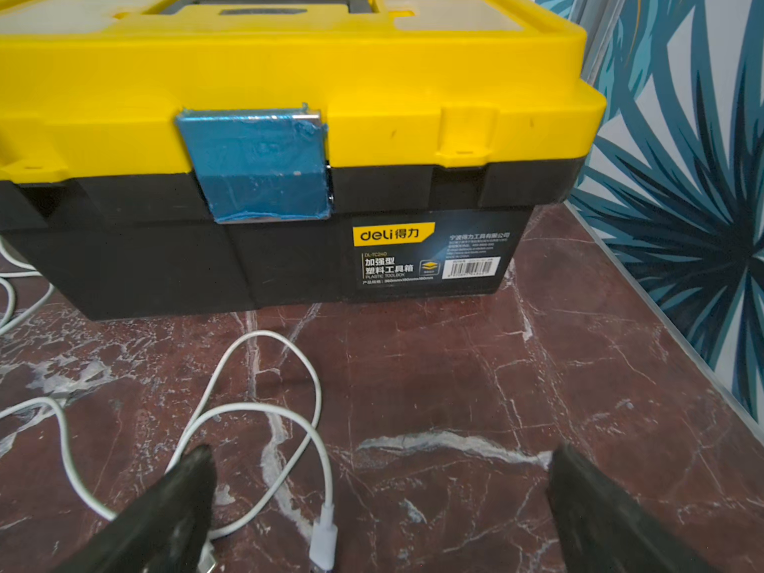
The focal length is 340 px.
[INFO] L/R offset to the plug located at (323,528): left: 28 mm
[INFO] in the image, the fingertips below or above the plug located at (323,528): above
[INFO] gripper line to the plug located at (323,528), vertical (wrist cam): down: 92 mm
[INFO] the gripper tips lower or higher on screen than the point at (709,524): higher
